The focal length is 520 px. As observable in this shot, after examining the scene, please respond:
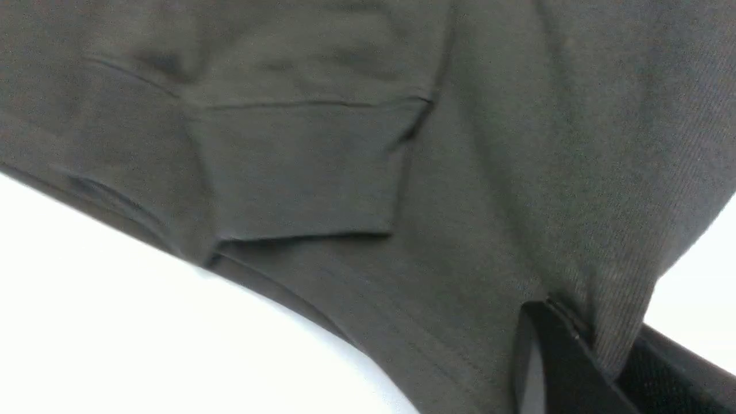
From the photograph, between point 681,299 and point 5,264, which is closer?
point 681,299

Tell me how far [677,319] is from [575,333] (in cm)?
13.9

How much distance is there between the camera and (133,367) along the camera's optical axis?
0.232 meters

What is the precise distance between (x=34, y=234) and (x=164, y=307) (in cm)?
6.9

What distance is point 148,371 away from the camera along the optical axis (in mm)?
231

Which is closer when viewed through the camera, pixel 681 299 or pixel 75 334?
pixel 681 299

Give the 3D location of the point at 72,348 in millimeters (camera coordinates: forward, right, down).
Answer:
(235, -134, 61)

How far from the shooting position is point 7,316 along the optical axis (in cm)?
23.8

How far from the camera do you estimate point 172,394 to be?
230 millimetres

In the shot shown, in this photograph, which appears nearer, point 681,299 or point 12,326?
point 681,299

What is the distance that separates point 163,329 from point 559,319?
7.16 inches

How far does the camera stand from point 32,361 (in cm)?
23.7

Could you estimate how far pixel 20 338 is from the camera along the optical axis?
23.8 cm

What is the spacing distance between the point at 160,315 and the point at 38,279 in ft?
0.197

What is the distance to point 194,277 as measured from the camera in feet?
0.748

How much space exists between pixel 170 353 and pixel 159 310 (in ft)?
0.064

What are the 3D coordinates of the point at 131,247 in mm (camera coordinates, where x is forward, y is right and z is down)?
(231, -105, 15)

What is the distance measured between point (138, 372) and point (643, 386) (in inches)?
8.29

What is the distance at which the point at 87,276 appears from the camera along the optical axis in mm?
234

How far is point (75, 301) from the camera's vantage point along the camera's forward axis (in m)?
0.235

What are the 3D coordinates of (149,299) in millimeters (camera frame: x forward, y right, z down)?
(231, -98, 38)
